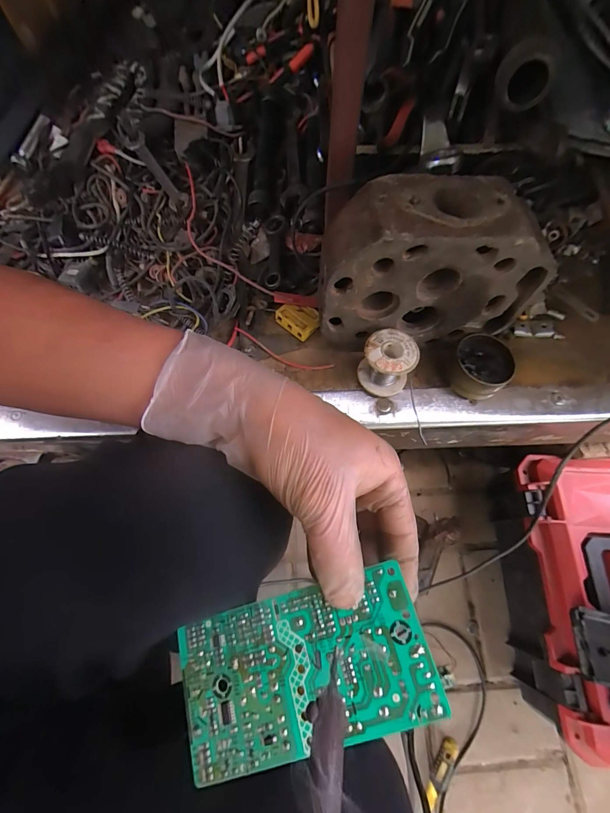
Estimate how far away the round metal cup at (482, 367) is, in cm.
39.0
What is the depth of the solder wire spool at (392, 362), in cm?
37.6
